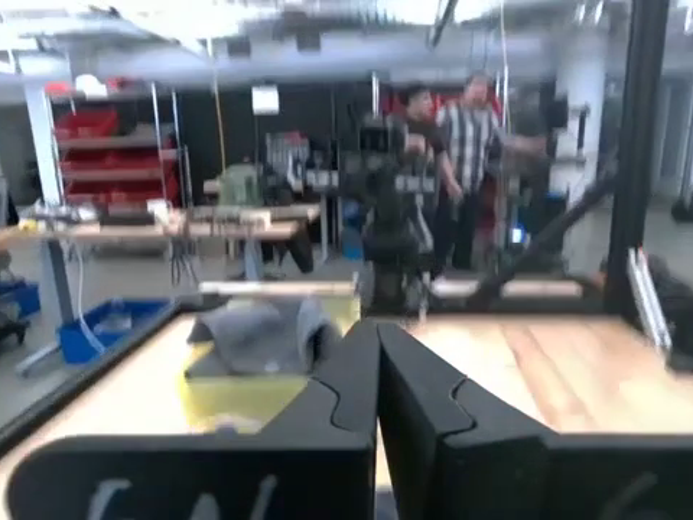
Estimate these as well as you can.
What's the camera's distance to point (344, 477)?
0.04 metres.
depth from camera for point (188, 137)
4.34 metres.
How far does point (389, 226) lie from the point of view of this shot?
0.73 metres.
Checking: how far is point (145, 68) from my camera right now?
4.29 metres.
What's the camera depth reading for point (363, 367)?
0.08 metres.
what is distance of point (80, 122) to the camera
4.34 metres.
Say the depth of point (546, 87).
3.85 metres.
